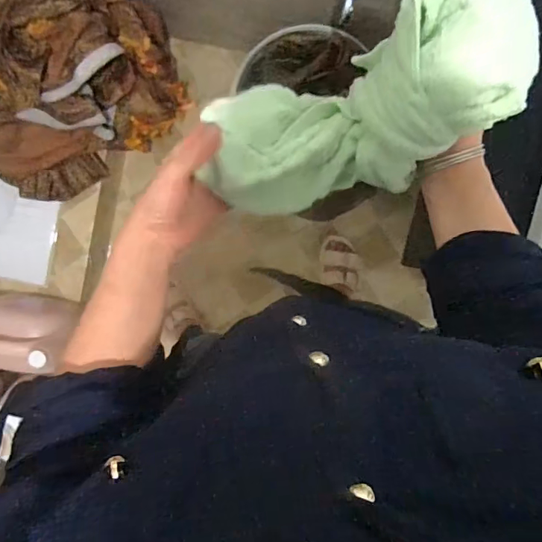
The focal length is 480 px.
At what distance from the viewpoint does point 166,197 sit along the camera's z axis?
37.6 centimetres

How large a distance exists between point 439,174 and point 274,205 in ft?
0.503

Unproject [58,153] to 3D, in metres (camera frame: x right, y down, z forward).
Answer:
(-0.458, -0.250, 1.010)

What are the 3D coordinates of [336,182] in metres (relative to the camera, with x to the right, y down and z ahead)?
(0.061, -0.084, 0.469)

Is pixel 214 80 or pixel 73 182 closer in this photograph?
pixel 73 182

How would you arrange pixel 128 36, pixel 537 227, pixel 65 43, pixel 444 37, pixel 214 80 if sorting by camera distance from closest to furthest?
pixel 444 37, pixel 537 227, pixel 65 43, pixel 128 36, pixel 214 80

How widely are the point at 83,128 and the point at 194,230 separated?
0.702m

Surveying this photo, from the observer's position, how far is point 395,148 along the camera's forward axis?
423 mm

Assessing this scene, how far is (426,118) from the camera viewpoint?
15.12 inches

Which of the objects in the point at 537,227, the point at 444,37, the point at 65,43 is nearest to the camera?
the point at 444,37

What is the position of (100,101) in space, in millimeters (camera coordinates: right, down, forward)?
(-352, -346, 974)

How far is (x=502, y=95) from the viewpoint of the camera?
359mm

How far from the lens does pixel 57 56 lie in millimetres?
876

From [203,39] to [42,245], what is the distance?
2.145 feet

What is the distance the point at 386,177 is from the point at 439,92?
0.097m

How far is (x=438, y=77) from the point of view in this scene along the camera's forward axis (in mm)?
358

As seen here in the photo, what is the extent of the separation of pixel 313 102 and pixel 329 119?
0.069ft

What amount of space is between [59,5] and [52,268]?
1.811ft

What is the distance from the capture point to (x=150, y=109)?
40.88 inches

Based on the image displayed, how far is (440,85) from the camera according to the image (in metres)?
0.362

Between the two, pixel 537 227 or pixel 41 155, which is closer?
pixel 537 227

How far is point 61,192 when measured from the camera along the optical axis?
1058mm
